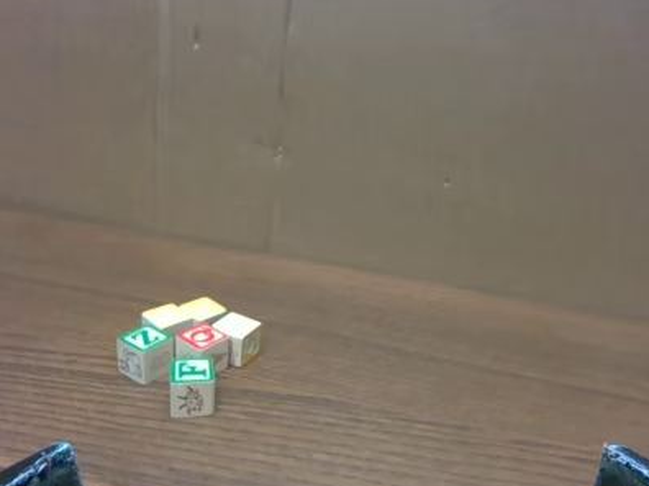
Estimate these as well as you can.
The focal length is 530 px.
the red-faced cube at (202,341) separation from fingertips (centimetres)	33.0
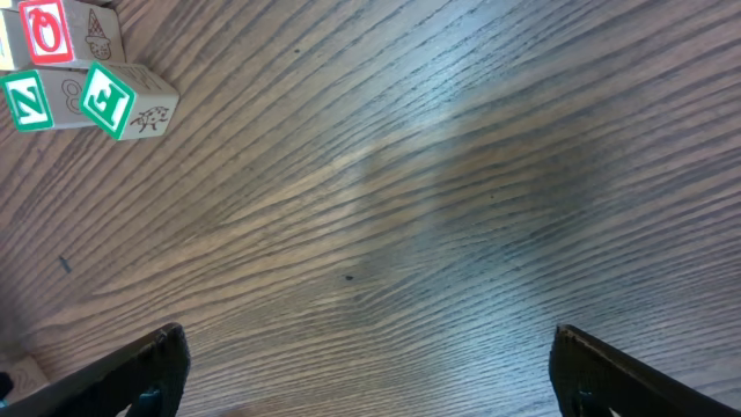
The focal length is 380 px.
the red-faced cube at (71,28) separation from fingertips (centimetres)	21.4
